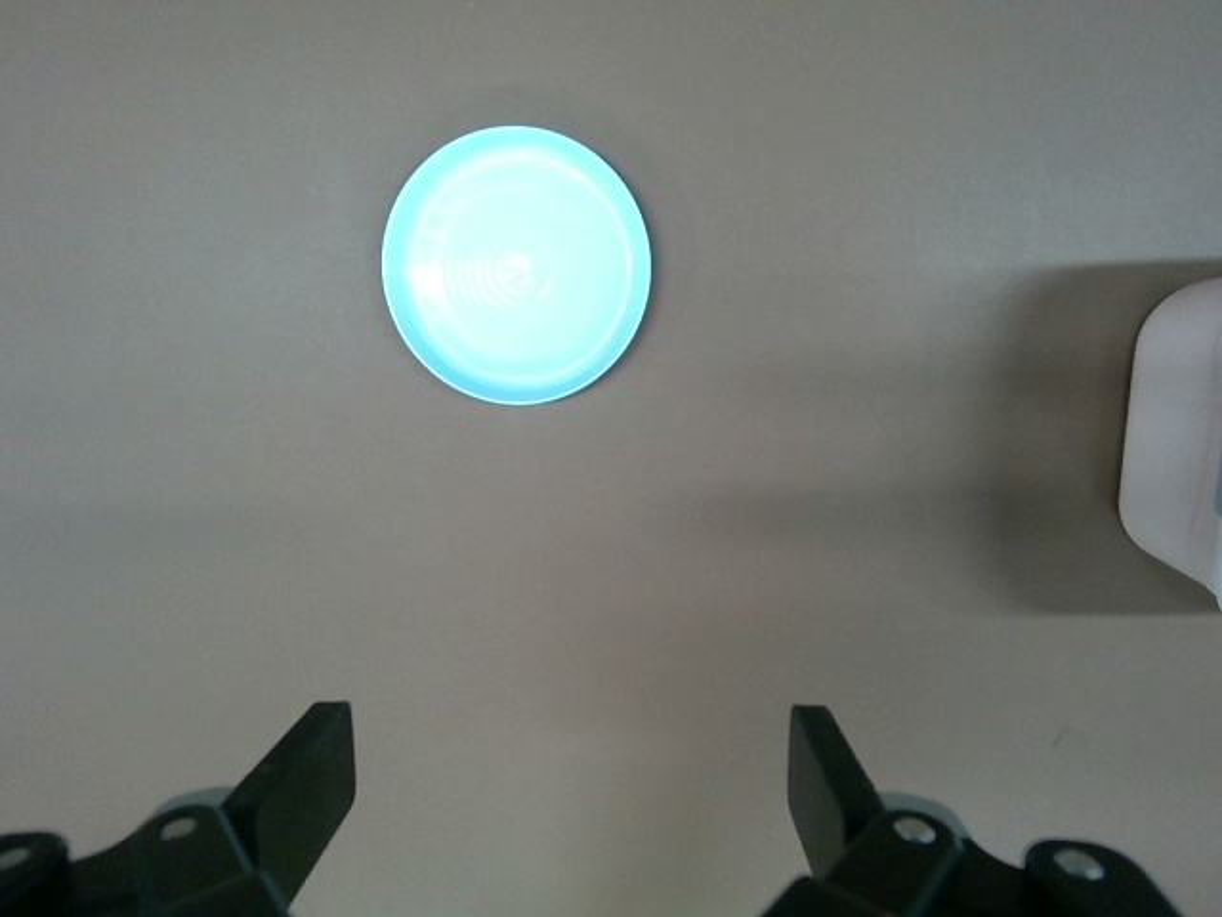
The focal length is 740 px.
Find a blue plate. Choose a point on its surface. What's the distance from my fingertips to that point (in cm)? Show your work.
Where the fingertips would meet: at (570, 746), depth: about 16.4 cm
Blue plate: at (516, 247), depth: about 51.3 cm
Ahead = object depth - fingertip depth = 51.3 - 16.4 = 34.9 cm
Right of the fingertips: about -5.9 cm
Down from the fingertips: about -21.4 cm
Straight-line distance = sqrt(ahead^2 + right^2 + down^2) = sqrt(34.9^2 + (-5.9)^2 + (-21.4)^2) = 41.4 cm
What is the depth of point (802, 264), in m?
0.515
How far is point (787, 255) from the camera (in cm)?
51.4
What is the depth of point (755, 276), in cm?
51.8
